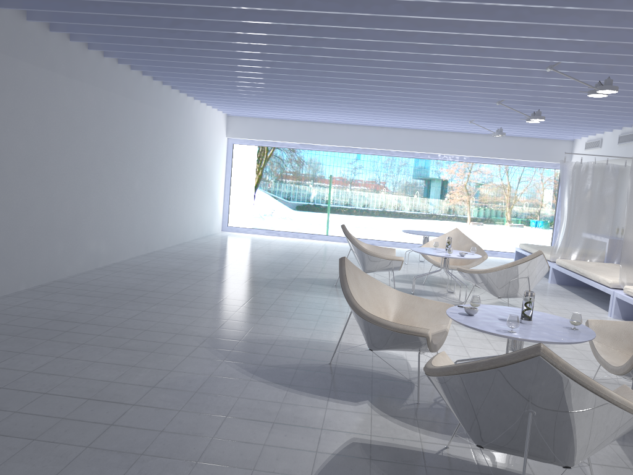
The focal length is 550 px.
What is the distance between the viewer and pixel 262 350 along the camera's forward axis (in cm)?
398

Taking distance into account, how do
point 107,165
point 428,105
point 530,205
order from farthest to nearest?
point 530,205
point 428,105
point 107,165

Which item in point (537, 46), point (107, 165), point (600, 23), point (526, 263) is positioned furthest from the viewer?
point (107, 165)

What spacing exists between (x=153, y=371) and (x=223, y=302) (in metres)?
1.96

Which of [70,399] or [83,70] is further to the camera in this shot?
[83,70]

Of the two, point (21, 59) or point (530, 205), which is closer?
point (21, 59)

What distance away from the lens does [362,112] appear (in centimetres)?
944

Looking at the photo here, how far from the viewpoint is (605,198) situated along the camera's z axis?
817 cm

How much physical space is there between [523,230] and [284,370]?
10.5 meters

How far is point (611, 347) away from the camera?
11.7 feet

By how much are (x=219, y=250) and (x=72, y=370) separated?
5.62m

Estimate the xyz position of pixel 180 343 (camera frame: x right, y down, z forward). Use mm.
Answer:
(-985, 770, 3980)

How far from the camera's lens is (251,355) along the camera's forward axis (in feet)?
12.6

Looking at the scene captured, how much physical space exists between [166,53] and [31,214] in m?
2.15

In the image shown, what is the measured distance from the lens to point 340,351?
410 centimetres

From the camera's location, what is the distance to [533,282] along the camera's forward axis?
565 cm

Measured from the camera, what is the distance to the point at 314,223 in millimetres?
13301

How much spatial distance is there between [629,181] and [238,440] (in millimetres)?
5352

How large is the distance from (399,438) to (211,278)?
413 cm

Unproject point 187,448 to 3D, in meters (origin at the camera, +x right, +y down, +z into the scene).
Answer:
(-0.59, 0.96, 2.49)

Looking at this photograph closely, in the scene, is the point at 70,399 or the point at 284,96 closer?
the point at 70,399

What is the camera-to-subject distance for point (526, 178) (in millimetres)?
12668

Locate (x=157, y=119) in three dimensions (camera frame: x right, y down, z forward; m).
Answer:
(-2.30, -1.72, 7.94)
